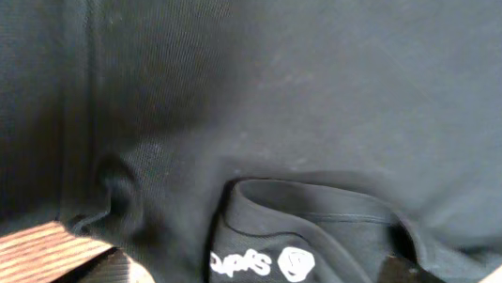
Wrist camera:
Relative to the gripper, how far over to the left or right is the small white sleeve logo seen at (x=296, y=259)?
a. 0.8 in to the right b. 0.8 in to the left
a

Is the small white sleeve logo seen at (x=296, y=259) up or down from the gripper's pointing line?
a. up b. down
b

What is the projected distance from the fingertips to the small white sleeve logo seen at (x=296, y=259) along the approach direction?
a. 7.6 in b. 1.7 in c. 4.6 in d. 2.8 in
b

